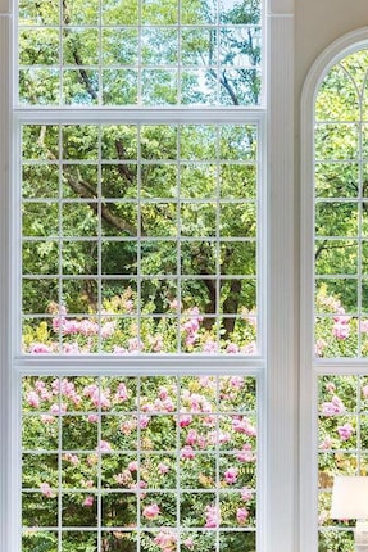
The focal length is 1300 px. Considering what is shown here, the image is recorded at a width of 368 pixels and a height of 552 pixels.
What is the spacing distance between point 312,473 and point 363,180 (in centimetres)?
180

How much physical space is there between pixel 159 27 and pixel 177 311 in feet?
5.73

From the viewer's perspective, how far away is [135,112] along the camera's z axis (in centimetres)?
799

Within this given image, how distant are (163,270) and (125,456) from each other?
3.78 ft

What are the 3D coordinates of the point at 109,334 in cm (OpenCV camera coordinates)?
(-45, 36, 792)

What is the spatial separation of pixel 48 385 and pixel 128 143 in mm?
1561

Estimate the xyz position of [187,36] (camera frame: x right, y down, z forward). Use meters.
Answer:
(0.02, -1.47, 8.08)

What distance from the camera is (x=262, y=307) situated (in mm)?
7879

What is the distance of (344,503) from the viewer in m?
7.16

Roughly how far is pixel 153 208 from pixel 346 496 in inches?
83.3

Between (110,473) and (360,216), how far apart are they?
2.17 m

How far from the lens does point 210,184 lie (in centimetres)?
801

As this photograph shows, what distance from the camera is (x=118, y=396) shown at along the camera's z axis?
787 cm

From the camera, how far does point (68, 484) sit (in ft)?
25.6

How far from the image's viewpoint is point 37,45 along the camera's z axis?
804 centimetres

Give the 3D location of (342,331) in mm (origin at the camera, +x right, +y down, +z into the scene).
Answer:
(963, 339, 7932)

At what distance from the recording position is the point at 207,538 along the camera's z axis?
7773 millimetres

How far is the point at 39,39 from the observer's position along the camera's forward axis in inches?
316
